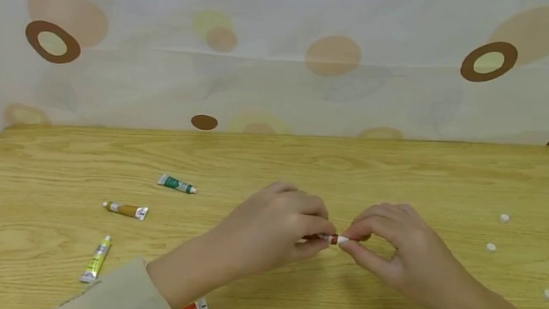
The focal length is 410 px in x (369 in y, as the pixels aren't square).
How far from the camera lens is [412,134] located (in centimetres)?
67.6

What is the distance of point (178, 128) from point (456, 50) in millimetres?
440

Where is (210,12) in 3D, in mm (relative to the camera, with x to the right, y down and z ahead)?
(-79, -196, 494)

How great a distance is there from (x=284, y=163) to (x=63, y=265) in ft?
1.085

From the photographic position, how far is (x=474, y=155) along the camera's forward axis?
0.670m

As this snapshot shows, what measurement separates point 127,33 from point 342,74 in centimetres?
29.6

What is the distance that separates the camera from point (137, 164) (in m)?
0.638

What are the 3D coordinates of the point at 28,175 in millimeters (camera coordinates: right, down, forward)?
(-367, 34, 611)

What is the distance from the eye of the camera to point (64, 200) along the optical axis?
58.3 centimetres

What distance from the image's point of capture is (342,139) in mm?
683

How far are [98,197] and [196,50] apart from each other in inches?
10.55

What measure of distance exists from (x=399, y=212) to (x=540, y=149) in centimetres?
40.7

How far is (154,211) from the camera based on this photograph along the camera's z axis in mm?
575

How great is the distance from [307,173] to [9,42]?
1.511ft

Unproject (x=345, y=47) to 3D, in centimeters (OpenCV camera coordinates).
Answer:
(9.3, -15.5, 52.9)

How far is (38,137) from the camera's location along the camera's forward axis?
0.662m

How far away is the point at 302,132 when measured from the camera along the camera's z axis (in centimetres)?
68.5

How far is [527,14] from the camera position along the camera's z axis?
1.630 feet
